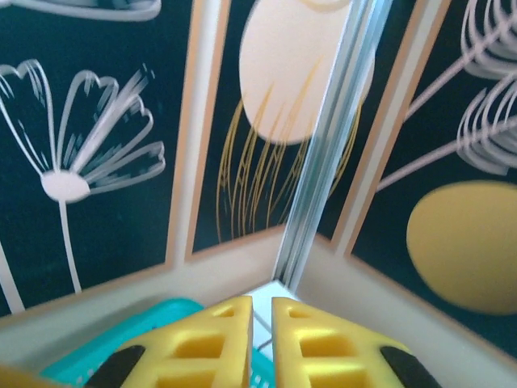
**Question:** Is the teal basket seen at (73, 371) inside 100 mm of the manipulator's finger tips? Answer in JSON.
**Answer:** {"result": false}

